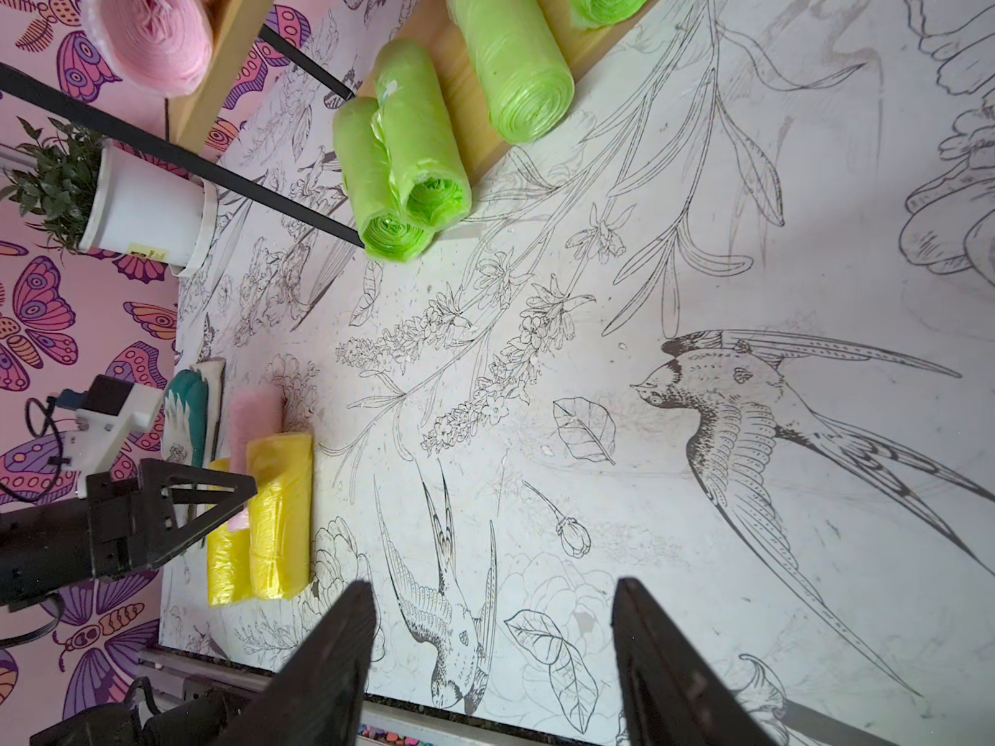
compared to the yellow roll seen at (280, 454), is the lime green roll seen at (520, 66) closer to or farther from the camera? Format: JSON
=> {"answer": "closer"}
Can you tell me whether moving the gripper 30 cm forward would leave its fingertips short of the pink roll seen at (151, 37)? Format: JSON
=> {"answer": false}
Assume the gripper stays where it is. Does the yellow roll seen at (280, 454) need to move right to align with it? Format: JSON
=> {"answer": true}
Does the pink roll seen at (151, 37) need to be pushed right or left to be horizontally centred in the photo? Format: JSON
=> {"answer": "right"}
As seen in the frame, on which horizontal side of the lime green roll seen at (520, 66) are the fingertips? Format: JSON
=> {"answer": "left"}
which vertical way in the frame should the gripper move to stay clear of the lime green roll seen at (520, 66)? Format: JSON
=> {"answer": "down"}
